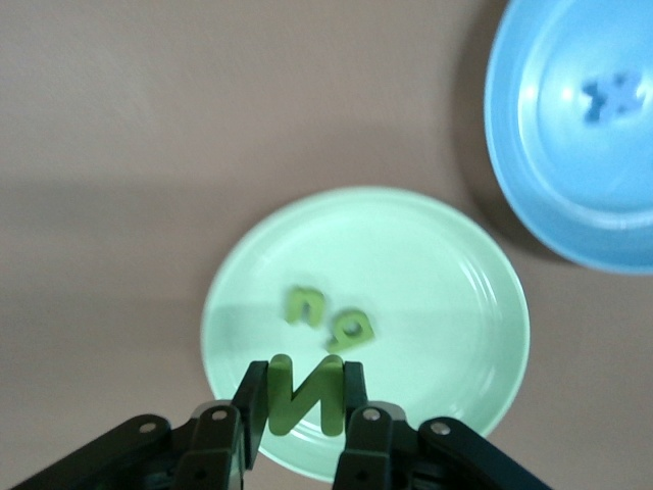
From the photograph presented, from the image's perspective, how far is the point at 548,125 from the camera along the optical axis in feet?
0.738

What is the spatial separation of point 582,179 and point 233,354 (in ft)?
0.782

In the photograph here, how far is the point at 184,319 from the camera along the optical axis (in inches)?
10.39

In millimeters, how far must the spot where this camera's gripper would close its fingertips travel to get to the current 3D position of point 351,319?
92

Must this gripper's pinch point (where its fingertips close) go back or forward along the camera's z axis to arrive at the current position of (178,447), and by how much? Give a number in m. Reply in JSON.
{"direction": "back", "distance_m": 0.055}

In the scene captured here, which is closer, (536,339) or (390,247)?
(390,247)

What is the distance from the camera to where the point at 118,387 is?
278 millimetres

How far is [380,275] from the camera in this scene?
248 millimetres

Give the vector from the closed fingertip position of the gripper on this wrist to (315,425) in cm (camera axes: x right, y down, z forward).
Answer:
(0.1, 5.9, 10.8)

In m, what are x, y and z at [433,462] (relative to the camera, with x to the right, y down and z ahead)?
(0.027, 0.056, 0.104)

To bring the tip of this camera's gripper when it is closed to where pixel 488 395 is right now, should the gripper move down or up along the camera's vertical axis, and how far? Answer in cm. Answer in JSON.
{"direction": "down", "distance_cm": 3.4}

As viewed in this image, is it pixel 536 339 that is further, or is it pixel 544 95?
pixel 536 339

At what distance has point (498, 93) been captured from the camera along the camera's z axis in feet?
0.688

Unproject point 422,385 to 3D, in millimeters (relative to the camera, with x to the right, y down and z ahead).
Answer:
(63, 93, 268)

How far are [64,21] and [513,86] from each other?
25.1 cm

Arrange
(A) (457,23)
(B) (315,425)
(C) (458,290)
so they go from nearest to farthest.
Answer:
(A) (457,23)
(C) (458,290)
(B) (315,425)

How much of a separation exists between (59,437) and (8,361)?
0.067 meters

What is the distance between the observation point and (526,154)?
22.6 centimetres

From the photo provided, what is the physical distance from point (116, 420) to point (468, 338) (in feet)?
0.838

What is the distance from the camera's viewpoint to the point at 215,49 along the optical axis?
22.2 cm

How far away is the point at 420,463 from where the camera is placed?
0.105 metres

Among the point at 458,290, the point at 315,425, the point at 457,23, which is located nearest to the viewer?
the point at 457,23

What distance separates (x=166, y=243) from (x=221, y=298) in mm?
54

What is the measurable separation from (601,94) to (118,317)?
327 millimetres

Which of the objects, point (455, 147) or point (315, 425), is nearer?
point (455, 147)

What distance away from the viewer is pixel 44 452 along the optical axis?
0.956 feet

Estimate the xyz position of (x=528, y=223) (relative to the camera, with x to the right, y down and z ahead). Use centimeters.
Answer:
(11.0, -1.5, 21.9)
